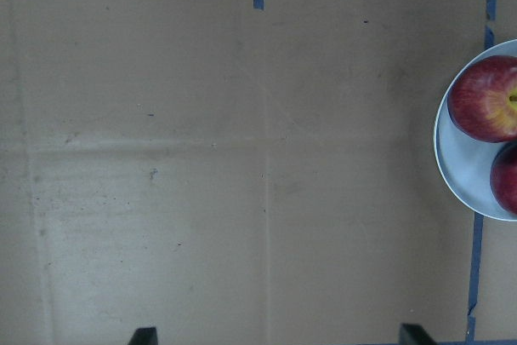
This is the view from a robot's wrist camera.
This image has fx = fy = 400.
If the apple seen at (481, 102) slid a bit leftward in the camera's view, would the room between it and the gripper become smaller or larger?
smaller

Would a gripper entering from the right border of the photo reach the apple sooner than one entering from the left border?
yes

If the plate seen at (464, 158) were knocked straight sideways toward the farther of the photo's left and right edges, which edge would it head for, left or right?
left

